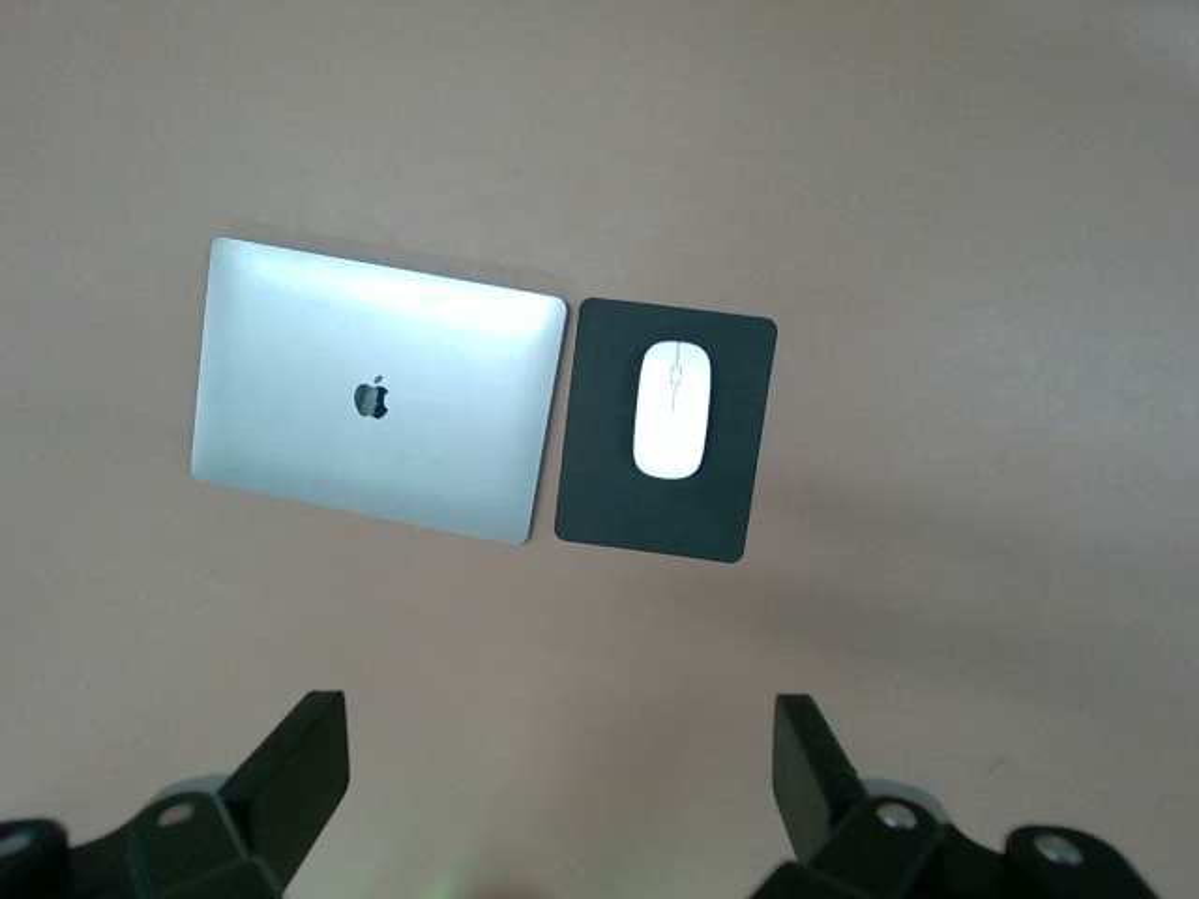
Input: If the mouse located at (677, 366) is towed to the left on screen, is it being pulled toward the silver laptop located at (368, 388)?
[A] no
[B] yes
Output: B
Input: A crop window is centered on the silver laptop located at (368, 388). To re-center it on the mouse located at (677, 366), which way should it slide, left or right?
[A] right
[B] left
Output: A
